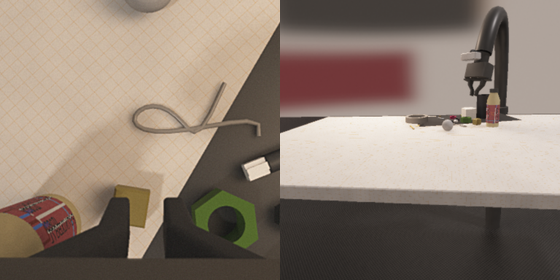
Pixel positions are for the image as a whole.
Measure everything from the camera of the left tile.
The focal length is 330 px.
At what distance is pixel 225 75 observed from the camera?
0.785 feet

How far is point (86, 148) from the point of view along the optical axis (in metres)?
0.24

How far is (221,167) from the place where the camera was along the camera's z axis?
23.6 cm

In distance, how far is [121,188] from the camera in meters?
0.21

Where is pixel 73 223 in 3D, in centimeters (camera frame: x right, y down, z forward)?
(-4.3, 5.4, 21.4)

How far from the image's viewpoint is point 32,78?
24.3 cm

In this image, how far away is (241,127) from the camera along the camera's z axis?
23.7 centimetres

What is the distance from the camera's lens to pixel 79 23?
24.4 centimetres

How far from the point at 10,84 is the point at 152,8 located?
11.6 cm

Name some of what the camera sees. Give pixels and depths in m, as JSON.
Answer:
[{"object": "nut", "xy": [244, 216], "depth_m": 0.213}, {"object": "bottle", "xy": [13, 229], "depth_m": 0.141}, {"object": "cube", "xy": [136, 203], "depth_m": 0.213}]

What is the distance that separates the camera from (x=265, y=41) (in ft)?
0.79

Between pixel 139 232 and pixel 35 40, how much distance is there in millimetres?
160

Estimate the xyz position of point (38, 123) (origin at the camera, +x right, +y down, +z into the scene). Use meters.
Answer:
(-0.074, -0.012, 0.241)
